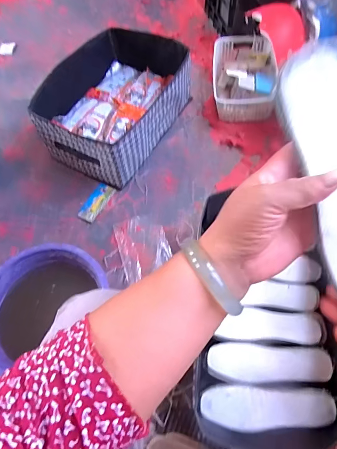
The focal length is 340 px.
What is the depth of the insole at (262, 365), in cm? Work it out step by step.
Endpoints: (206, 363), (332, 363)
Actual size ≈ 24.1 cm
Size in the image = 332 - 206 = 126 px
Depth = focal length × actual size / size in the image = 340 × 24.1 / 126 = 65.0 cm
